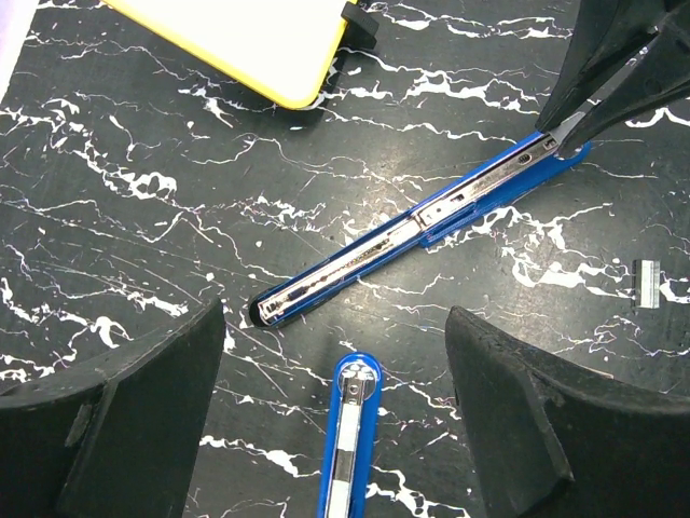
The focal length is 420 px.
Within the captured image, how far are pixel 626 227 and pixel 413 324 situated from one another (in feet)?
0.57

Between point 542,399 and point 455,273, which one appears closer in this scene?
point 542,399

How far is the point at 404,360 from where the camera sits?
32.0cm

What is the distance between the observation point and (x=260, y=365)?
0.33 metres

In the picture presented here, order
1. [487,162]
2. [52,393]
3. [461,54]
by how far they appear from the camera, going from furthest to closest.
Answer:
[461,54]
[487,162]
[52,393]

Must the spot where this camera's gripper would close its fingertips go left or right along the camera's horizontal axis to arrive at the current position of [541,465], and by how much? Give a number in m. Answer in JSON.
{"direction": "right", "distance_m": 0.040}

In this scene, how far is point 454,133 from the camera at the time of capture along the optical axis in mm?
339

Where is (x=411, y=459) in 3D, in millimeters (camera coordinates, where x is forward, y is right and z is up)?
(309, 55, -145)

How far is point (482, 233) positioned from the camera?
1.067 feet

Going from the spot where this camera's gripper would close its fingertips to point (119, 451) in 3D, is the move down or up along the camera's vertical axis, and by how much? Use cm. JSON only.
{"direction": "down", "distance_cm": 1.7}

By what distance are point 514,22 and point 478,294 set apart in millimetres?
227

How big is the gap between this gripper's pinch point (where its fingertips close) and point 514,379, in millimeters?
72

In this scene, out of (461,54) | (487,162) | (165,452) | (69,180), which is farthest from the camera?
(69,180)

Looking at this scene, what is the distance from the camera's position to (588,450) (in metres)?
0.06

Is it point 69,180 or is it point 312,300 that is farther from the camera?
point 69,180

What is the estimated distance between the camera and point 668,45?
162mm

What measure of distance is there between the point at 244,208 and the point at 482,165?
0.19 m

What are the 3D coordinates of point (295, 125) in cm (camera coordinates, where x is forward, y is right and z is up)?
(35.7, -3.5, 11.5)

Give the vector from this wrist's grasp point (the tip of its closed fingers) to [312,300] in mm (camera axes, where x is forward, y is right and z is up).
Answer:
(168, -17, -10)

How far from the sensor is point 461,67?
34.6 centimetres

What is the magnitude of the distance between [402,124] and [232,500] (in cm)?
32.5

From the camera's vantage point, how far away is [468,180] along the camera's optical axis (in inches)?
12.13

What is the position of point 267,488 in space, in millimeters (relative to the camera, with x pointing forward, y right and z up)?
(319, -53, -172)

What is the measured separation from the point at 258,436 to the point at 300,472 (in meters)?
0.04

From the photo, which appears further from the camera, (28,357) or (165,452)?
(28,357)

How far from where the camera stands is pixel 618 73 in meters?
0.30

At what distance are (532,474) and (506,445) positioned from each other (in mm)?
13
